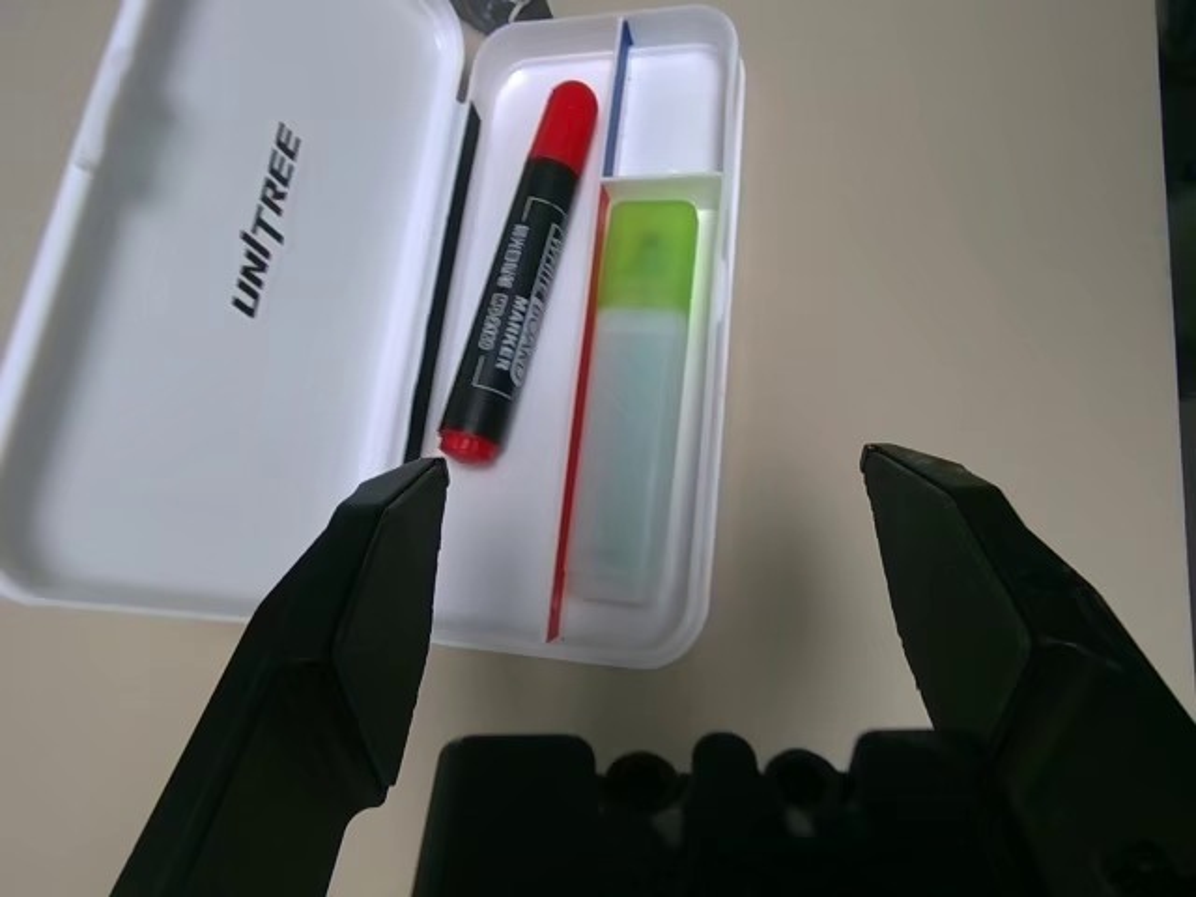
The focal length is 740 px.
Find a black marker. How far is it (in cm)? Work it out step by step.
Position in the image: (492, 372)
Edge pixels: (493, 263), (550, 281)
Apparent size = √((550 - 493)² + (281 - 263)²) = 60 px
Real size ≈ 1.7 cm
Distance = focal length × real size / apparent size = 740 × 1.7 / 60 = 21.0 cm
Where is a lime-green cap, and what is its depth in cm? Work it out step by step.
Position in the image: (649, 253)
Edge pixels: (604, 253), (694, 257)
Apparent size = √((694 - 604)² + (257 - 253)²) = 90 px
Real size ≈ 2.6 cm
Distance = focal length × real size / apparent size = 740 × 2.6 / 90 = 21.4 cm
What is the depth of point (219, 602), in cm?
17.1
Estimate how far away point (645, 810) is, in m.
0.06
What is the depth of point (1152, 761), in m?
0.07
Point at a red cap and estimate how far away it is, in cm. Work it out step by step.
Position in the image: (570, 113)
Edge pixels: (543, 117), (593, 132)
Apparent size = √((593 - 543)² + (132 - 117)²) = 52 px
Real size ≈ 1.6 cm
Distance = focal length × real size / apparent size = 740 × 1.6 / 52 = 22.8 cm
